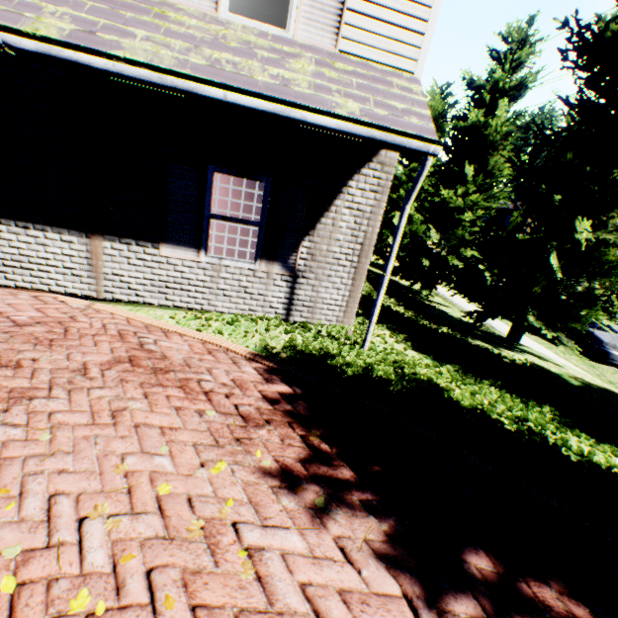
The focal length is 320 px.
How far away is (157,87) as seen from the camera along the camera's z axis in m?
3.55

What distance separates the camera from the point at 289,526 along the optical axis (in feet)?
7.78

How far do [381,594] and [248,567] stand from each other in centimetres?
88

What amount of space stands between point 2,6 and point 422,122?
503 centimetres

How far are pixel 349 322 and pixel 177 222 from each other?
12.3 feet

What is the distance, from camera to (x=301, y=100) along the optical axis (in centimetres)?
395

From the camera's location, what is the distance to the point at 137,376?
379 cm

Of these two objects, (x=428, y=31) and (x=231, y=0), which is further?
(x=231, y=0)

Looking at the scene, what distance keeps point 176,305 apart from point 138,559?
4.48 m

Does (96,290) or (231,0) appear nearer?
(96,290)

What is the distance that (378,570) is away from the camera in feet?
7.18

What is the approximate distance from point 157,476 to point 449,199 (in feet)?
45.7

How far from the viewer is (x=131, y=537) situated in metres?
2.12

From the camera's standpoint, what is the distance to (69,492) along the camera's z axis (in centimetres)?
234

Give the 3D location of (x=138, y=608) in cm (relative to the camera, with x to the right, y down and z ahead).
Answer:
(-97, 170, 178)

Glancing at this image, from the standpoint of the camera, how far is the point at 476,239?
1046 centimetres

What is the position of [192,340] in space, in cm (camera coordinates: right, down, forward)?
(-179, 49, 484)

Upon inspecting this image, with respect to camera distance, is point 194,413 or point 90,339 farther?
point 90,339

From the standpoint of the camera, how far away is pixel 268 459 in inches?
116

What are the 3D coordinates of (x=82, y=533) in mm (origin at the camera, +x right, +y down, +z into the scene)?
(-1515, 1501, 2100)

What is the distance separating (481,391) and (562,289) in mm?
5266

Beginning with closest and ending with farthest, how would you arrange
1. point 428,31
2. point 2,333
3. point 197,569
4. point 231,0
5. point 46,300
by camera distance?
point 197,569 → point 2,333 → point 428,31 → point 46,300 → point 231,0

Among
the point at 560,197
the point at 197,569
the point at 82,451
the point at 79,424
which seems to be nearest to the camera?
the point at 197,569
